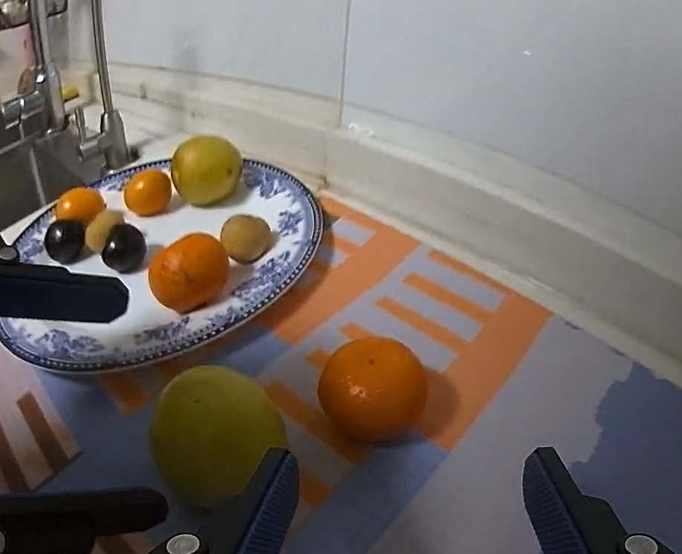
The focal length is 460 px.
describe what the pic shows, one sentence A gripper's dark fingers are over a kitchen counter with a patterned mat, a blue-and-white plate of assorted round fruit, and two more fruits on the mat, with a sink at the left.
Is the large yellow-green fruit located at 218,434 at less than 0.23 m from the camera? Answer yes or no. yes
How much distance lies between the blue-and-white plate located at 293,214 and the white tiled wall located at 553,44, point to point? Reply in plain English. Estimated: 0.178 m.
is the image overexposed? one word No
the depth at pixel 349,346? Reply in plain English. 0.169 m or so.
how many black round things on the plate There are two black round items on the plate.
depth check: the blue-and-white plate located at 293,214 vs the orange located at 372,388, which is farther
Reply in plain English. That's the blue-and-white plate.
